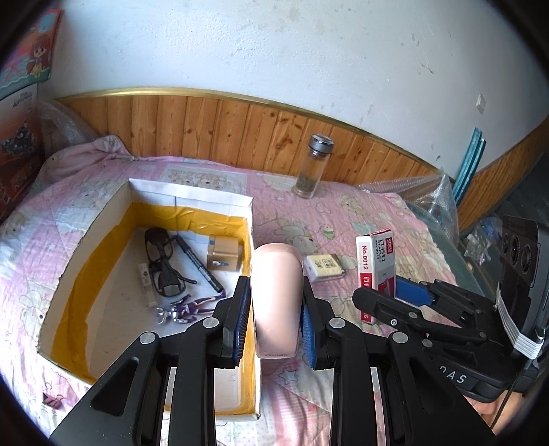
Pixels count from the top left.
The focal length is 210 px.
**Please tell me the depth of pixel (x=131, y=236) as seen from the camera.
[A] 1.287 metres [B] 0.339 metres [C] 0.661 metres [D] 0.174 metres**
B

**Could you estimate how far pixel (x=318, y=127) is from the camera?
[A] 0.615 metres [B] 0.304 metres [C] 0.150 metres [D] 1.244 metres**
A

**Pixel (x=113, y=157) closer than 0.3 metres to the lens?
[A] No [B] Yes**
A

